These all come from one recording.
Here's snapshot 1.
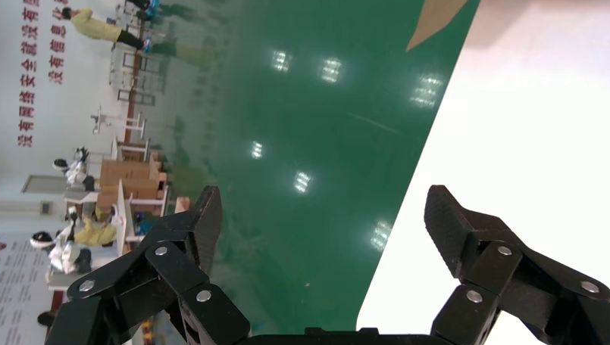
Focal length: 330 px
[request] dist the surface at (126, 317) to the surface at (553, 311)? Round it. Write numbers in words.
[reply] Five inches
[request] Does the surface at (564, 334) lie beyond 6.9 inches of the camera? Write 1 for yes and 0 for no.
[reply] 0
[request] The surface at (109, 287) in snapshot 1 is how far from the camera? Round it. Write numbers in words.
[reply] Four inches
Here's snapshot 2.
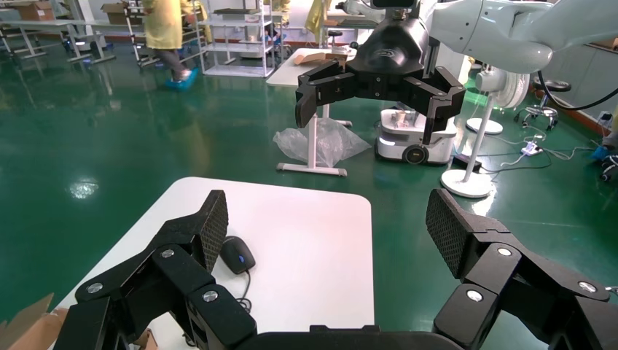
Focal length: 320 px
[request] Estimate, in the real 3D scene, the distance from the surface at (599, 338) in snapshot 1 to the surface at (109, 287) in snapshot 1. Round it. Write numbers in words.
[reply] Five inches
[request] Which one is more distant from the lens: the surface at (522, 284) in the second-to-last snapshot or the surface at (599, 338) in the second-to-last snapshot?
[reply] The surface at (522, 284) in the second-to-last snapshot
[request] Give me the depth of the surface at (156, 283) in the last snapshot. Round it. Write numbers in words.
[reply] Four inches
